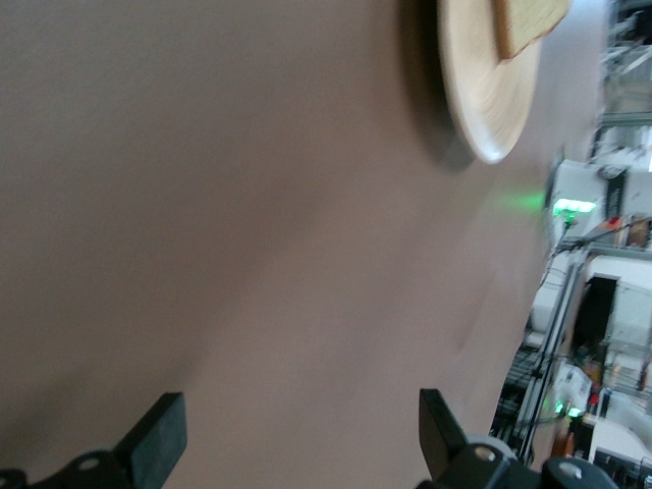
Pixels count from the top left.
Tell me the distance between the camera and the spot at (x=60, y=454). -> 18.7 cm
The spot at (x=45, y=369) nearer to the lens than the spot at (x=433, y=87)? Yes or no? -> Yes
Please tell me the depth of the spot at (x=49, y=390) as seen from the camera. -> 18.0 cm
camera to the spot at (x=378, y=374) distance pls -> 41.6 cm
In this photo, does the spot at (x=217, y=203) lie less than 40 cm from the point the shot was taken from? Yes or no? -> Yes
